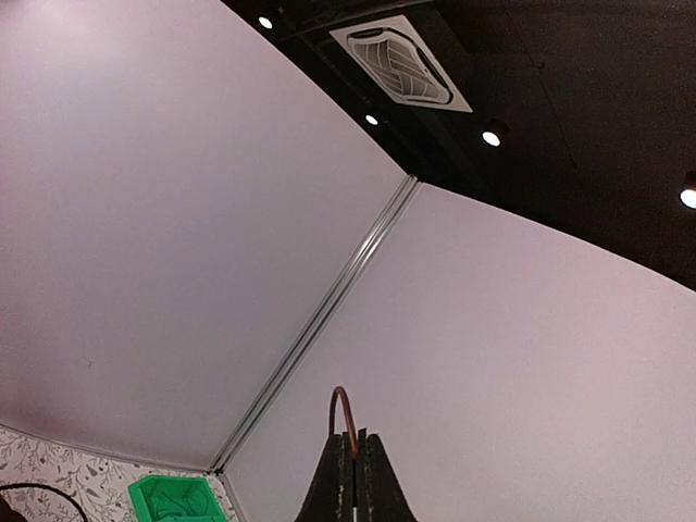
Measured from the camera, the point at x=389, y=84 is 268.9 centimetres away.
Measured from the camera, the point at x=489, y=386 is 57.2 centimetres away.
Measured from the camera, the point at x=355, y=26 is 231.5 centimetres away.
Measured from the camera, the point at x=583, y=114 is 175.9 centimetres away.
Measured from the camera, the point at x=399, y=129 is 309.4 centimetres away.
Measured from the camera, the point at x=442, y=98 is 246.5 centimetres away.
